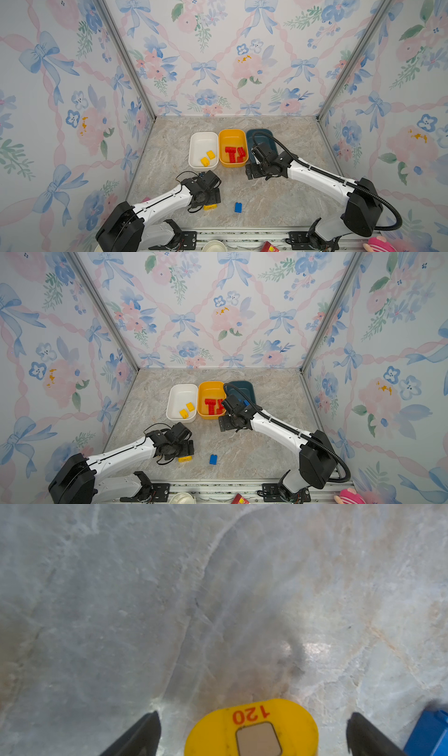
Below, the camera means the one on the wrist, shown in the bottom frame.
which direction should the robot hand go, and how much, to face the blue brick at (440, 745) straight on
Centering the claw on the blue brick at (440, 745) means moving it 12.4 centimeters to the right and 4.9 centimeters down.
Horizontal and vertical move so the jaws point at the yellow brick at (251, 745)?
Along its own axes, the gripper should go toward the yellow brick at (251, 745) by 0.0 centimeters to the right and 0.4 centimeters down.
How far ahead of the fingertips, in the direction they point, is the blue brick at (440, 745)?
Measured along the approach axis, the fingertips are short of the blue brick at (440, 745) by 1.9 centimeters.
